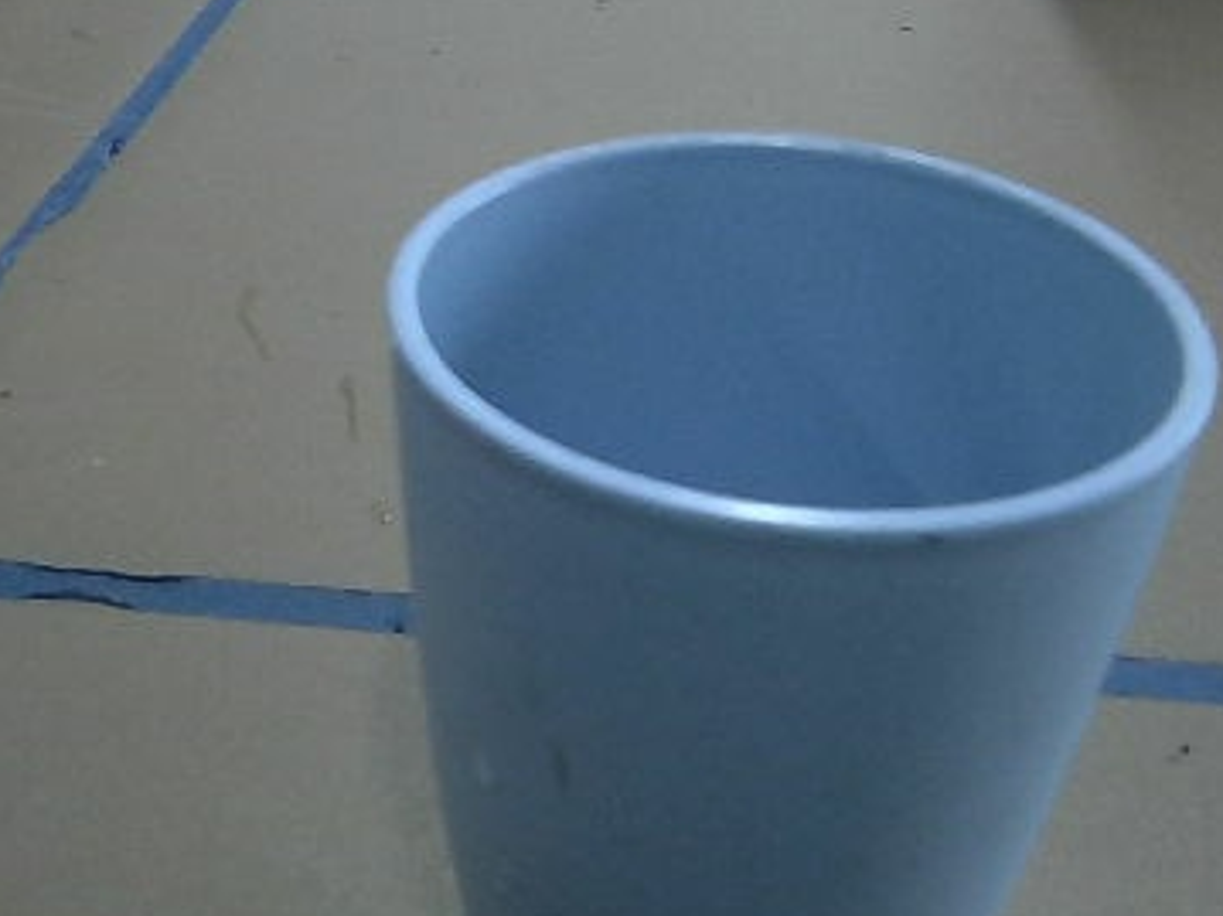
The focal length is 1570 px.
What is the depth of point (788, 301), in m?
0.189
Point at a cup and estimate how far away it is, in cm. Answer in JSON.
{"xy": [795, 437], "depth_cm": 19.6}
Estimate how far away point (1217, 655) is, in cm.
27.5
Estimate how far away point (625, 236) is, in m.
0.184
